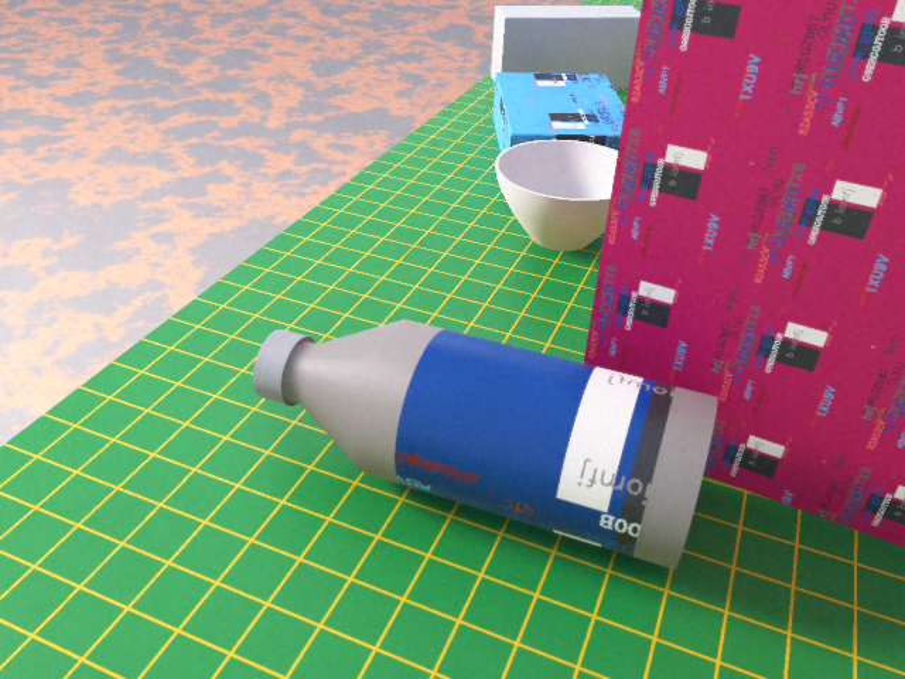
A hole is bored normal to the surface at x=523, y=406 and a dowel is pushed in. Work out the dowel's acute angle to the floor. 59°
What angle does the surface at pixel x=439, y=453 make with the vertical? 15°
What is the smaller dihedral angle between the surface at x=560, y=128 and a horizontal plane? 1°
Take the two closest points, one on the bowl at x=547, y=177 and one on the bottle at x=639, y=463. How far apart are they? 14.6 cm
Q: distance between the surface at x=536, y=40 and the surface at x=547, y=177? 25.1 cm
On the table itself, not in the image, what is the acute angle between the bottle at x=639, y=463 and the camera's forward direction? 70°
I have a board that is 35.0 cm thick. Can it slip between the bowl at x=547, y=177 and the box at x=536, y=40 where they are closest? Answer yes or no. no
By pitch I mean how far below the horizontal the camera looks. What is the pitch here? 36°
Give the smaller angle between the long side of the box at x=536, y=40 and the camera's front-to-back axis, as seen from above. 80°
